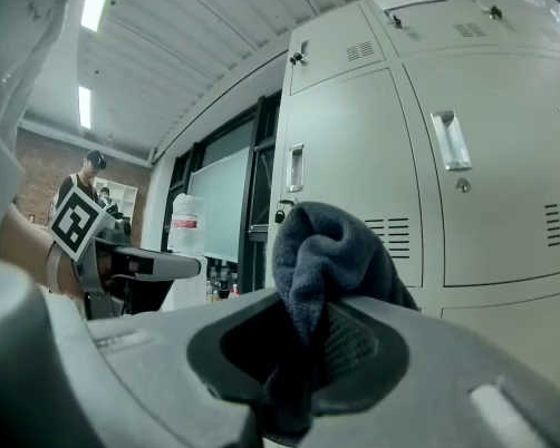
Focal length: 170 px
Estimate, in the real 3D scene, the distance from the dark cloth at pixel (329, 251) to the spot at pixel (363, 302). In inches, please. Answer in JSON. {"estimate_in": 1.3}
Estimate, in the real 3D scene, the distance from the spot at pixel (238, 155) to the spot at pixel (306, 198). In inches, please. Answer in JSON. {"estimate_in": 72.5}
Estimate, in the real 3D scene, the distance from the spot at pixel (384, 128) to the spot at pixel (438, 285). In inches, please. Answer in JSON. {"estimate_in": 10.5}
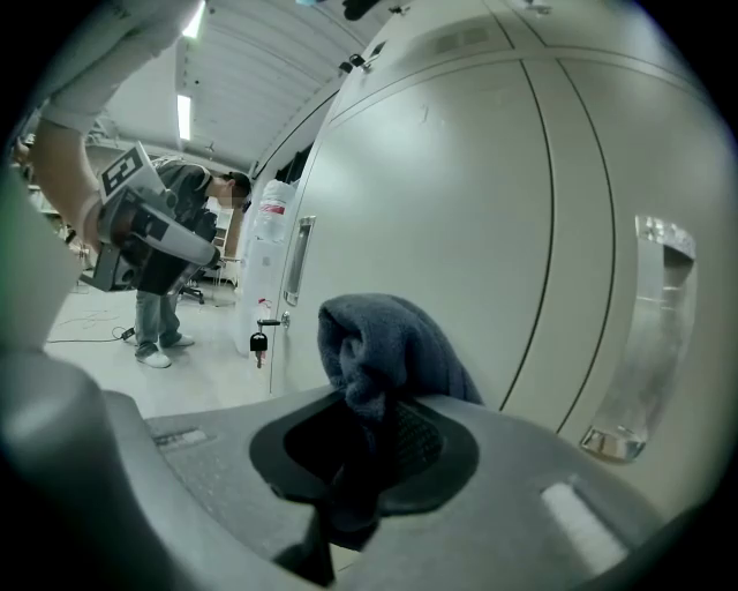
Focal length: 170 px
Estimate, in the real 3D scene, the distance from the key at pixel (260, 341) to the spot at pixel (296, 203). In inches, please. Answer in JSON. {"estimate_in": 7.8}
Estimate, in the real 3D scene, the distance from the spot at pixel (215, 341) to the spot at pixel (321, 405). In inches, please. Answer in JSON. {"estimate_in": 68.5}
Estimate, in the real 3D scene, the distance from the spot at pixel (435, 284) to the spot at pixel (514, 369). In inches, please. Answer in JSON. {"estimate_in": 2.3}
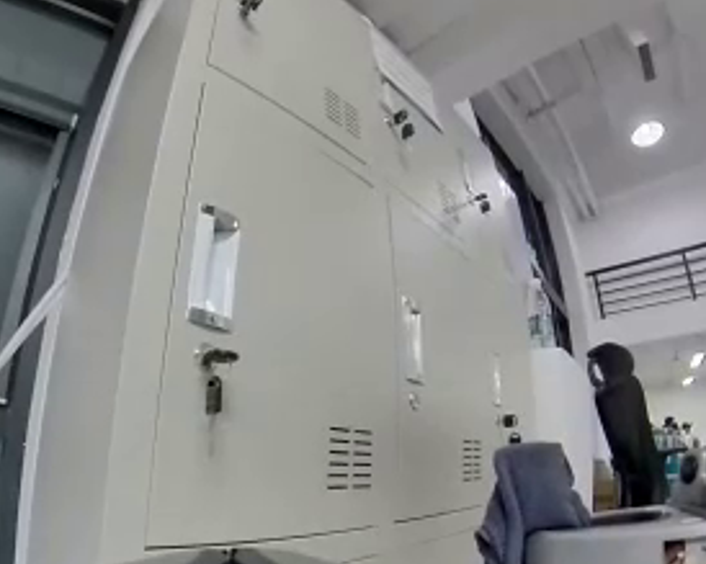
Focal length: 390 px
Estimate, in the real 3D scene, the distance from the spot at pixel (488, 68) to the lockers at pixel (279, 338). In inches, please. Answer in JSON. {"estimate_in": 80.0}
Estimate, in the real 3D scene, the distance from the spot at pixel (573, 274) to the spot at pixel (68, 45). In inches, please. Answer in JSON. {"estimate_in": 263.3}
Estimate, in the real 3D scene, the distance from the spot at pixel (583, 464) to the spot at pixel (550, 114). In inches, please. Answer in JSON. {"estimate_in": 208.7}
